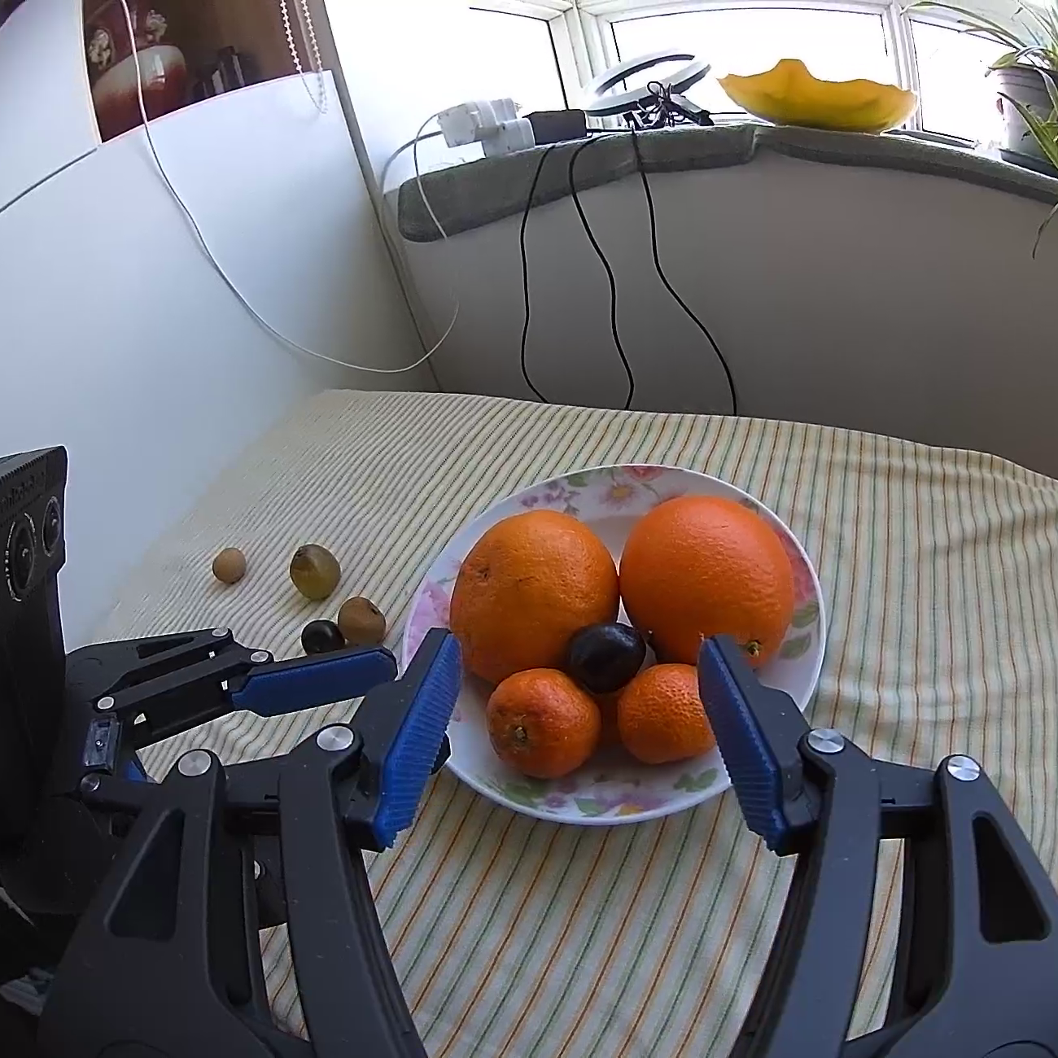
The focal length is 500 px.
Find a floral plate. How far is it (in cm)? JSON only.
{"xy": [808, 651], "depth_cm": 17.1}
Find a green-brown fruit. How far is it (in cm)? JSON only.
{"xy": [315, 571], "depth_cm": 27.6}
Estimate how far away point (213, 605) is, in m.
0.299
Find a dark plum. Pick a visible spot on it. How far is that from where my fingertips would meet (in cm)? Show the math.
Where the fingertips would meet: at (579, 653), depth ≈ 12.9 cm
Dark plum: at (605, 655), depth ≈ 16.2 cm
Ahead = object depth - fingertip depth = 16.2 - 12.9 = 3.3 cm
Right of the fingertips ≈ 0.9 cm
Down from the fingertips ≈ 1.0 cm
Straight-line distance = sqrt(ahead^2 + right^2 + down^2) = sqrt(3.3^2 + 0.9^2 + 1.0^2) = 3.6 cm
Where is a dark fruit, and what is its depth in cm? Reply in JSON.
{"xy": [323, 637], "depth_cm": 23.9}
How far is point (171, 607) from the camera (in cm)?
30.7
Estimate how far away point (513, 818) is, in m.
0.171
